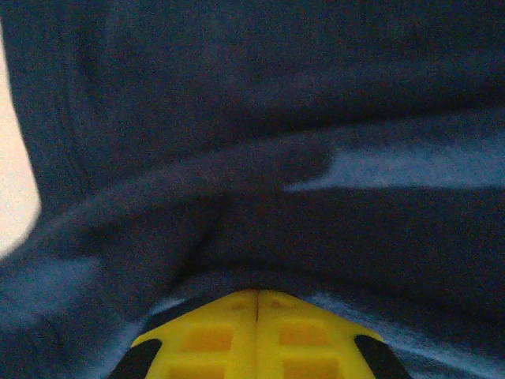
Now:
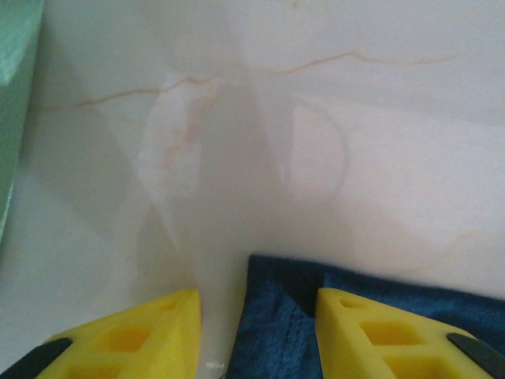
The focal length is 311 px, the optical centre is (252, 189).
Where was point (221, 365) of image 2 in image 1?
out of view
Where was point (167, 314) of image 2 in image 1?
on the gripper
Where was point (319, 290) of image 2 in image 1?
on the gripper
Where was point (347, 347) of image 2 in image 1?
on the gripper
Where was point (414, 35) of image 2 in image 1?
out of view
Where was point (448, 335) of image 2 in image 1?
on the gripper
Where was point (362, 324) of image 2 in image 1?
on the gripper
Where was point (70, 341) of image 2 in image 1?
on the gripper
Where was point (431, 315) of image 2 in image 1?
on the gripper
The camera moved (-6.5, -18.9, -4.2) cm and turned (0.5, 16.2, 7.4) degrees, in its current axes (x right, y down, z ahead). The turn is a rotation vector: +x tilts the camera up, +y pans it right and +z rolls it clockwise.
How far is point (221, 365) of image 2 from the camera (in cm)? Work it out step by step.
Match in image 1: out of view, so can't triangulate
Depth by eye ≈ 9.8 cm
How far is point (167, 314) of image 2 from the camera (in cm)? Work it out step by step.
Match in image 1: it moves with the camera, so can't triangulate
Depth by eye ≈ 7.4 cm
